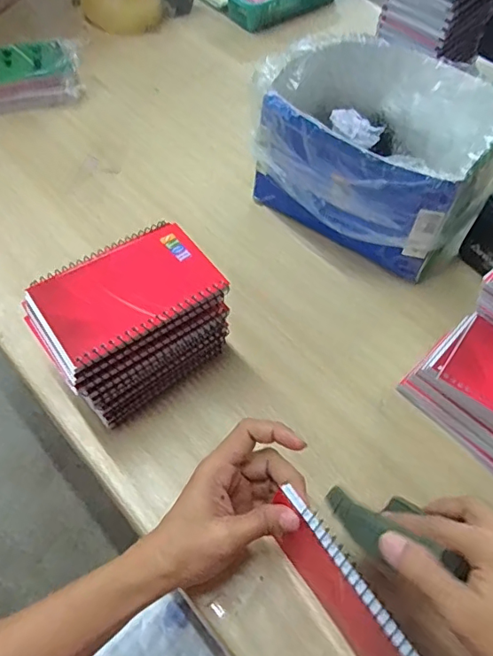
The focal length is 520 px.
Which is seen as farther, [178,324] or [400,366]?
[400,366]

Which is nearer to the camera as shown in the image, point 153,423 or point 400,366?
point 153,423

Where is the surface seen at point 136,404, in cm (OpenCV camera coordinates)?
(-9.4, 6.5, 45.0)

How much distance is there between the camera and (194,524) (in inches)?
13.68

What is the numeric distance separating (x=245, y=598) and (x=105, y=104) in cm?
64.7

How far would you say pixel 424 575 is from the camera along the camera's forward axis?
0.293 m

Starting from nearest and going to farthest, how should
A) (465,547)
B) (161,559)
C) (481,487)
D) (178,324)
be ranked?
(465,547) < (161,559) < (178,324) < (481,487)

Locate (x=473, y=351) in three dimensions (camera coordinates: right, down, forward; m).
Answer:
(0.191, 0.019, 0.435)

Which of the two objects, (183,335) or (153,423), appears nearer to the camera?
(183,335)

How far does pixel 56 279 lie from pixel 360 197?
28.0 centimetres

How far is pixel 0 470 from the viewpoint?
1.379 metres

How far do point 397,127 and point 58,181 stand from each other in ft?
1.389

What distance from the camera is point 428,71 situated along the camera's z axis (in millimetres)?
570

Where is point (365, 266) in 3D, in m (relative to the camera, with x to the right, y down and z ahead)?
(0.140, -0.072, 0.606)

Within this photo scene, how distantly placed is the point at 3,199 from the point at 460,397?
529 millimetres

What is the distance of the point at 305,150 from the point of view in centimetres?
50.1

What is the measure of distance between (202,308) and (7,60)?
542 mm

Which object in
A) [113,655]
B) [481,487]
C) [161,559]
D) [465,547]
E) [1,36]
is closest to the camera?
[465,547]

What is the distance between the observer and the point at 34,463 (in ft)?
4.520

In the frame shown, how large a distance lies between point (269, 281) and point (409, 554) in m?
0.330

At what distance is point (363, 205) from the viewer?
0.490 meters

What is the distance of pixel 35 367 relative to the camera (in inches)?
18.85

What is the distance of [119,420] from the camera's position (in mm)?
445
